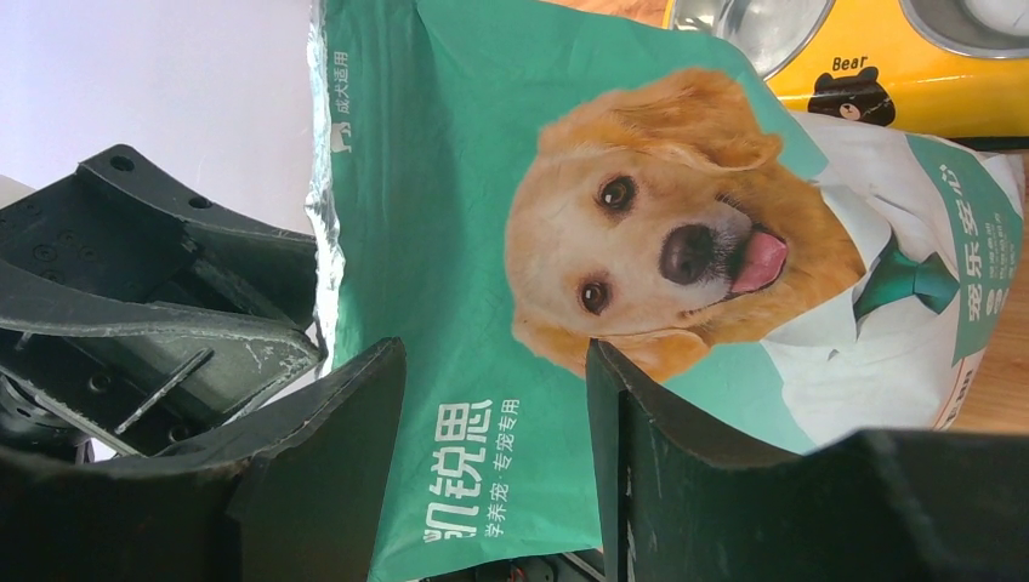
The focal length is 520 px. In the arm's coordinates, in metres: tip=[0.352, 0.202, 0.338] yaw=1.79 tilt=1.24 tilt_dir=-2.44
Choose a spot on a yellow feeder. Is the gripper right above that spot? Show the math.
Yellow feeder: at (913, 66)
Where the gripper would land: (683, 349)
Gap right in the image: about 0.032 m
Gap up in the image: about 0.163 m
Image right, in the arm's axes = (cos(yaw), sin(yaw)) = (cos(1.79), sin(1.79)) = (-0.217, 0.976)
Image up, in the arm's axes = (-sin(yaw), cos(yaw)) = (-0.976, -0.217)
Move = gap right * image right + gap up * image up = 0.032 * (-0.217, 0.976) + 0.163 * (-0.976, -0.217) = (-0.166, -0.004) m
Target = tip + move = (0.352, 0.202) + (-0.166, -0.004) = (0.186, 0.198) m
Distance to move = sqrt((-0.166)^2 + (-0.004)^2) = 0.166 m
Lined up (within 0.02 m)? 0.166 >= 0.02, so no
